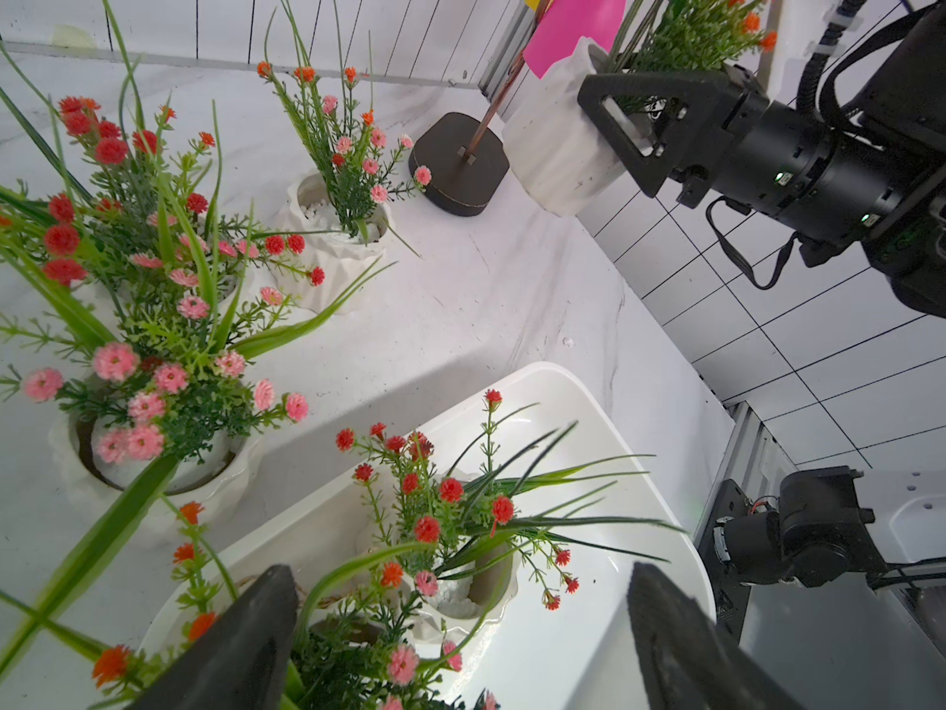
Query: vertical gripper-frame offset to the potted gypsophila @ x=566, y=164?
Result: Up by 7.4 cm.
Query: What's the approach-axis offset to the potted gypsophila @ x=566, y=164 from the fingertips?
Result: 24.9 cm.
Query: What is the lateral distance, with direction, from the gripper tips to the potted gypsophila @ x=566, y=164?
Result: Right by 8.2 cm.
